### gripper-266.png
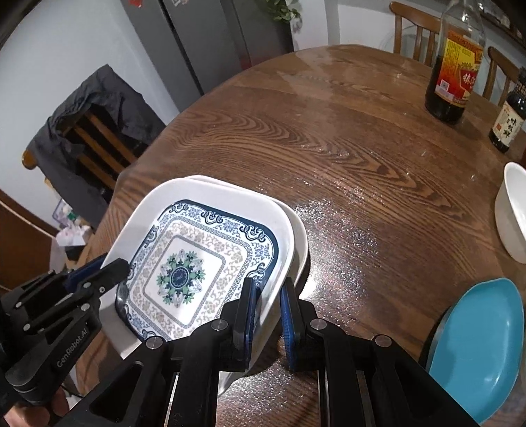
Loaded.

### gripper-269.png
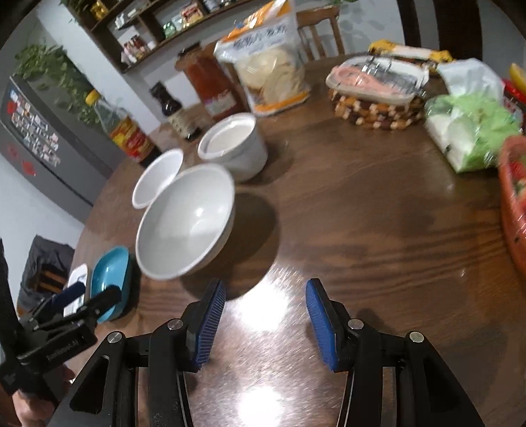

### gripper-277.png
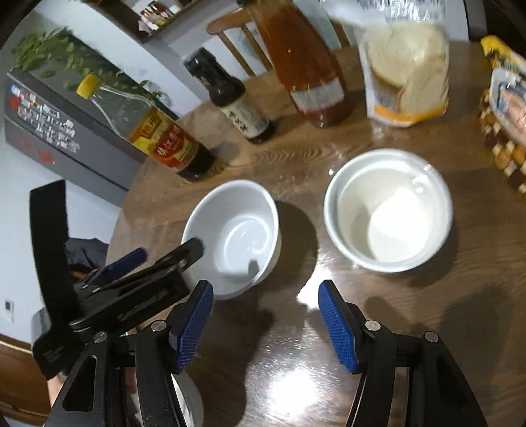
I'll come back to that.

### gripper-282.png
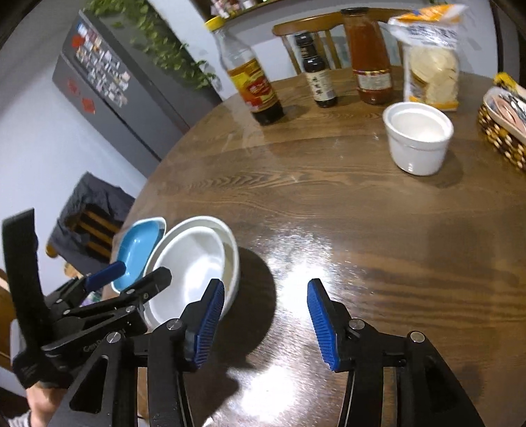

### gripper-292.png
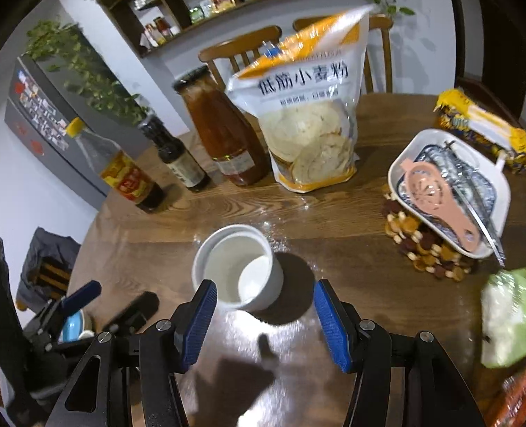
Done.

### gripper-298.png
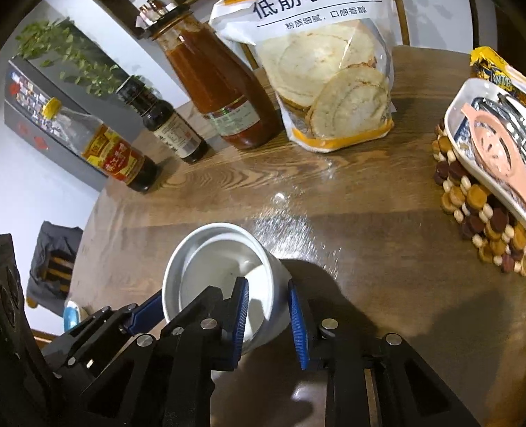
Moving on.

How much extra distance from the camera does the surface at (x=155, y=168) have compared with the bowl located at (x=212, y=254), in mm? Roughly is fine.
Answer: 188 mm
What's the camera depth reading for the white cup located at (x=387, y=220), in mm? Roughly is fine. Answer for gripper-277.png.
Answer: 163 mm
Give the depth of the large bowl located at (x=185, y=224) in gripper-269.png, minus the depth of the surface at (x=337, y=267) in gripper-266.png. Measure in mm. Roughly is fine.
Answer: 123 mm
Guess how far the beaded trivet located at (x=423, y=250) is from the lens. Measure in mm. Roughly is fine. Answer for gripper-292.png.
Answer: 169 mm
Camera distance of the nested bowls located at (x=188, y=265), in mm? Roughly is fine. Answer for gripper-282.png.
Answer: 252 mm
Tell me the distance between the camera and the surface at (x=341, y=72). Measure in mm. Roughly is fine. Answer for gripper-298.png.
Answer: 123 mm
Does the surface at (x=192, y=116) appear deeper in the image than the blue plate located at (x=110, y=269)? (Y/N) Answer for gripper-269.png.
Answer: Y
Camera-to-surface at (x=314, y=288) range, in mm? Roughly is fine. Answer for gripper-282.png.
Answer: 104 mm
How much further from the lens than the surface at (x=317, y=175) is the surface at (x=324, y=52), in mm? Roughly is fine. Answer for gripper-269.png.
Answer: 631 mm
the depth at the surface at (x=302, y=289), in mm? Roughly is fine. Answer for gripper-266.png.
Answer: 147 mm
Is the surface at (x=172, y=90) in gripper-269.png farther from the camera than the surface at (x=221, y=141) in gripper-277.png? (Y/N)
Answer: Y
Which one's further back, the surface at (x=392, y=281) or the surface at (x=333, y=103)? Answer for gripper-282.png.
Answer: the surface at (x=333, y=103)
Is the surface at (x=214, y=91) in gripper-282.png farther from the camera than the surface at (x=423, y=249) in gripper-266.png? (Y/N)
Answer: Y
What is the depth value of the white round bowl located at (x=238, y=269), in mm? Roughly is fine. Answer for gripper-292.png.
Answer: 243 mm
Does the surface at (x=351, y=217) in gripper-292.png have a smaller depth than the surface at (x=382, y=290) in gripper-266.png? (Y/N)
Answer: N
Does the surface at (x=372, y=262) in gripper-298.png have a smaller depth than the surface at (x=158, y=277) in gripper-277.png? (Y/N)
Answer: N
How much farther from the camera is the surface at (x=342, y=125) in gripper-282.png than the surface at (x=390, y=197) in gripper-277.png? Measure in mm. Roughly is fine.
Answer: 164 mm
